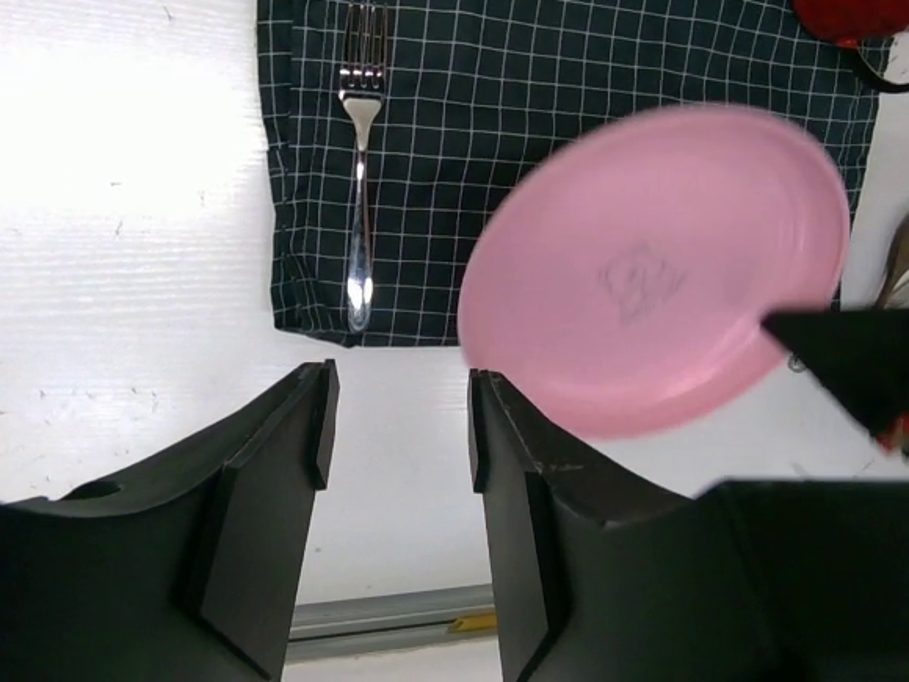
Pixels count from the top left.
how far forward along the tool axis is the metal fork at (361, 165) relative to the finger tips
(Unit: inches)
Roughly 8.5 inches ahead of the tips.
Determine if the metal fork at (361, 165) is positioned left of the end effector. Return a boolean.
true
